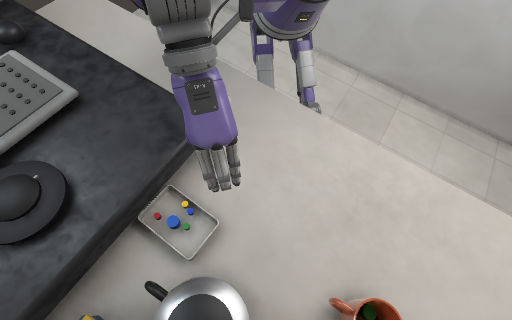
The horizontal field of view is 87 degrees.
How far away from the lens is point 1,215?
46.9cm

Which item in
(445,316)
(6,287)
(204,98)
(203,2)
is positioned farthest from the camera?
(445,316)

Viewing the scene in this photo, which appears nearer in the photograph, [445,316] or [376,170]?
[445,316]

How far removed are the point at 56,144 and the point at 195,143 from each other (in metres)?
0.434

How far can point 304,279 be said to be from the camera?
1.832 feet

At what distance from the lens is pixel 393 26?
1683 mm

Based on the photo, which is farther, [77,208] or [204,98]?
[77,208]

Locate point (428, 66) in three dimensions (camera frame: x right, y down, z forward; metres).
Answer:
(1.124, -0.609, 1.746)

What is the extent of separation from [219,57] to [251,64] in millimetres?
247

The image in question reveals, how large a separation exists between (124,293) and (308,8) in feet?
3.031

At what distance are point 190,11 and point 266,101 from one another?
491 mm

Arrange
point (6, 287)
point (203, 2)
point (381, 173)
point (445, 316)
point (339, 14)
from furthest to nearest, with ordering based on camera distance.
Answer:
1. point (339, 14)
2. point (381, 173)
3. point (445, 316)
4. point (6, 287)
5. point (203, 2)

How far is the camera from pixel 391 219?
633 mm

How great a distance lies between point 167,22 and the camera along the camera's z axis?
0.294 metres

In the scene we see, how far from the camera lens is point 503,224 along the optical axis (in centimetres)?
64.9

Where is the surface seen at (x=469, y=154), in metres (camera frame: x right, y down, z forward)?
(1.416, -0.036, 1.778)

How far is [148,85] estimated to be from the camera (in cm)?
67.5

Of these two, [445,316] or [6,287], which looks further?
[445,316]

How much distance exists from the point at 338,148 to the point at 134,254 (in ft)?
1.793

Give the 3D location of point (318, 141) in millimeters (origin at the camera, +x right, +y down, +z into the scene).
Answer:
(168, -50, 719)

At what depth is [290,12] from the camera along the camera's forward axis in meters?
0.898

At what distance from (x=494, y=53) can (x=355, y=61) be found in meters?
0.790

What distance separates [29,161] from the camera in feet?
1.771
